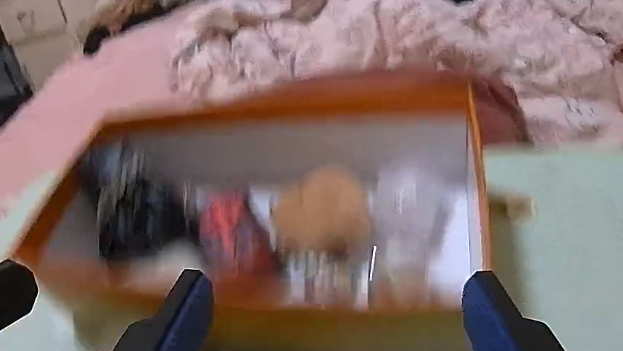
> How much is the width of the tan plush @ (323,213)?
5 centimetres
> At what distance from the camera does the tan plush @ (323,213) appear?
22 centimetres
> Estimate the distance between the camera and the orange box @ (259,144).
26 centimetres
